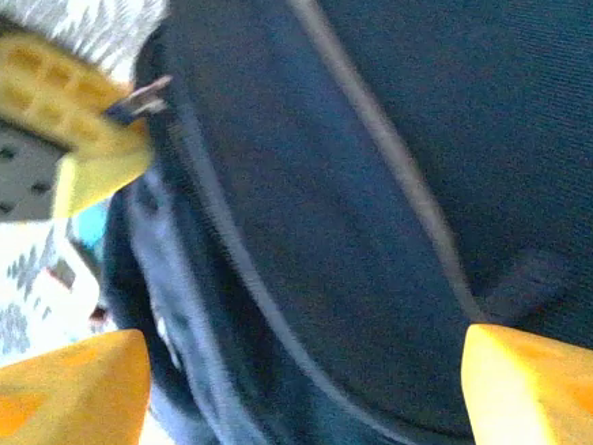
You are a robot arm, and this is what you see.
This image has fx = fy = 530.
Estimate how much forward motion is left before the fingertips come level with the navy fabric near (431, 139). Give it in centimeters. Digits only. 9.1
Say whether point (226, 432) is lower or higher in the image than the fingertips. lower
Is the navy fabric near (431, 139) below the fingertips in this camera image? no
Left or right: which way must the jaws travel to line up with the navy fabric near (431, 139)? right
